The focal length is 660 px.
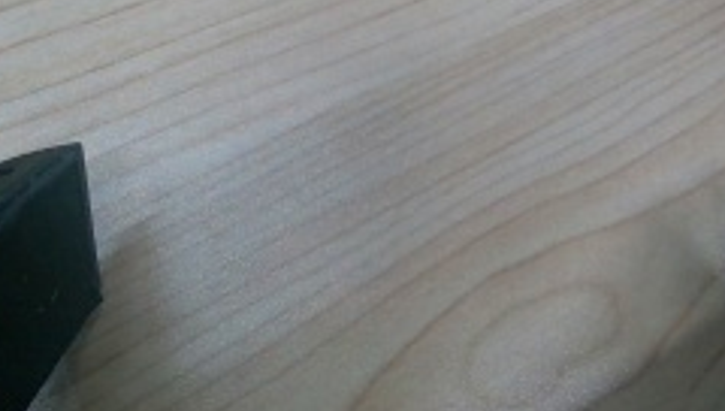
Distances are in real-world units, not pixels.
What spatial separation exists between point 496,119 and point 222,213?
0.047 meters

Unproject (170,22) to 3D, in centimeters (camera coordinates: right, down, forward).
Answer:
(-3.4, -3.3, 11.4)

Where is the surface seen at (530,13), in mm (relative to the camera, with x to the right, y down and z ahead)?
(30, -35, 116)

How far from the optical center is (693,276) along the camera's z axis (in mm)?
101

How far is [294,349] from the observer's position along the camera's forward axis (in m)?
0.096

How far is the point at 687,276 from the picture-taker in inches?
3.96

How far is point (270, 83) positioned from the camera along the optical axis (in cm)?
11.1

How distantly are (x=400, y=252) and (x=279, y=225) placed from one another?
19 millimetres

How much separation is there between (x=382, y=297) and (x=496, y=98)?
3.9 cm

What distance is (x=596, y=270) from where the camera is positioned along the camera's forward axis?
0.101 m

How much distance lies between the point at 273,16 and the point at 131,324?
0.057m

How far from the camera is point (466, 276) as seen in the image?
100 millimetres

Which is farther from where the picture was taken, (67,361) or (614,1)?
(614,1)

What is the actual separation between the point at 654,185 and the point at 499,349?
0.121 ft

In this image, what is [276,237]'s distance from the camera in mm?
102

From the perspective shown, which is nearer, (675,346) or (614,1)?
(675,346)

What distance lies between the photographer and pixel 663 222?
0.340 feet

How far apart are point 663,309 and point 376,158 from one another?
4.9 cm

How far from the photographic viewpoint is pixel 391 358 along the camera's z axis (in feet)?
0.315

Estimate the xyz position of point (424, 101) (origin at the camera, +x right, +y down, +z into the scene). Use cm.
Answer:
(1.0, -1.8, 11.0)
